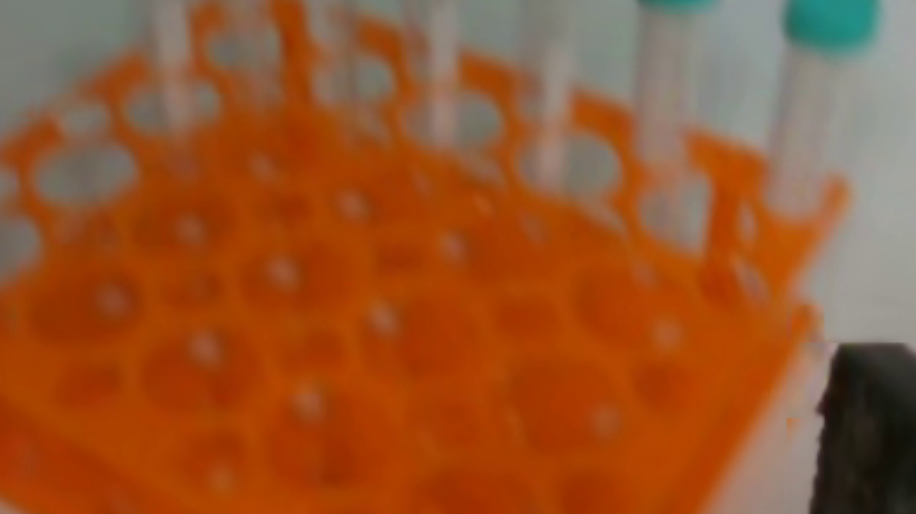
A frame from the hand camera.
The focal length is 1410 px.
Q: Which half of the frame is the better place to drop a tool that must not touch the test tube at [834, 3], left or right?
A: left
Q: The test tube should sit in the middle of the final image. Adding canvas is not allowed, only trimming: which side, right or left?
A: left
